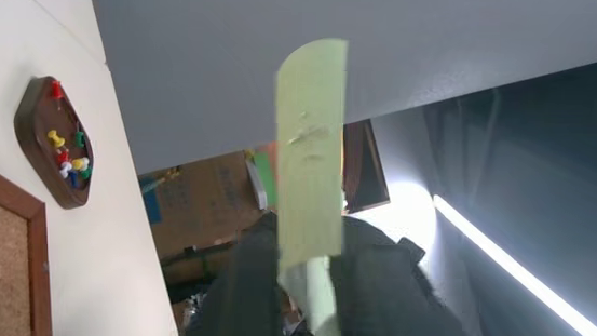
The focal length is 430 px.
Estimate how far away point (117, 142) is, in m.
0.557
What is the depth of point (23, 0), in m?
0.356
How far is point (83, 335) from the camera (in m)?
0.315
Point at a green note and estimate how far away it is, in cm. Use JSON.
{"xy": [310, 176], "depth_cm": 7.8}
